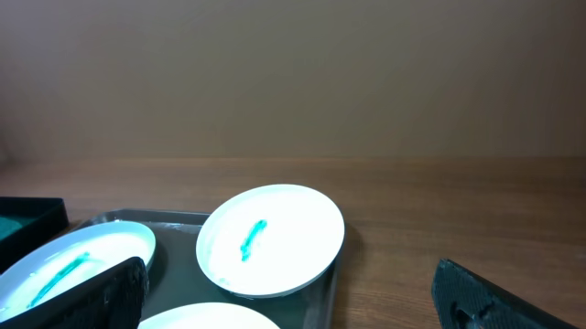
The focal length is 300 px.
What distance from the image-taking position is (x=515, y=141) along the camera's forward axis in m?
0.531

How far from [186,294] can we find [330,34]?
0.461 m

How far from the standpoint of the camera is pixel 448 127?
0.547m

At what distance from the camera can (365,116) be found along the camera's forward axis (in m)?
0.573

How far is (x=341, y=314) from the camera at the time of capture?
11.35 inches

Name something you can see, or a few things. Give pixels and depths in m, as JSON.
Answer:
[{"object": "tray", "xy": [174, 265], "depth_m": 0.373}]

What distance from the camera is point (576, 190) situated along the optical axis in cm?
43.5

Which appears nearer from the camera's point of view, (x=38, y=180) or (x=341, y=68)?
(x=341, y=68)

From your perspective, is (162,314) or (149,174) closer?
(162,314)

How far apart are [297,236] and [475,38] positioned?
426mm

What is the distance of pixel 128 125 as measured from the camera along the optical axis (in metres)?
0.711

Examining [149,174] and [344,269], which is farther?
[149,174]

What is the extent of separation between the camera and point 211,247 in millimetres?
373

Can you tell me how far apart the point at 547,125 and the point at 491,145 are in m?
0.088

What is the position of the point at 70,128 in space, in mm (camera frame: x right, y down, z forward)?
(-564, -90, 757)

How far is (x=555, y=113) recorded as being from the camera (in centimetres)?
49.8

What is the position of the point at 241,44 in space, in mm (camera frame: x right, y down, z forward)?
(-94, -227, 565)

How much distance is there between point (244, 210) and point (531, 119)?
0.513 metres
